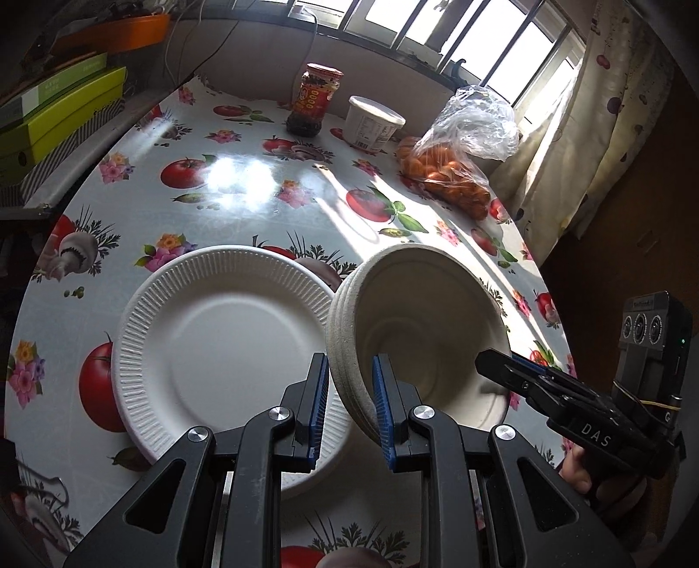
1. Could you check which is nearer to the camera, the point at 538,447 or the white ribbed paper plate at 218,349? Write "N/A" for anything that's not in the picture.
white ribbed paper plate at 218,349
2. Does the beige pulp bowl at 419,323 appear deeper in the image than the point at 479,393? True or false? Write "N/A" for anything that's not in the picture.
true
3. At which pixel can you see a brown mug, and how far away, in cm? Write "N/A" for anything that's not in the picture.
N/A
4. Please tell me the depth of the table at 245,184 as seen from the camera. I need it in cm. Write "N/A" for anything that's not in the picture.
28.8
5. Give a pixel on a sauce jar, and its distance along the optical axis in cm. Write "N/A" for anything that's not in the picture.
313,98, 36.2 centimeters
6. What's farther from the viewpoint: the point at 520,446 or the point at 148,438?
point at 148,438
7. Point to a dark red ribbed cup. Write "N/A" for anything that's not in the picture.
N/A
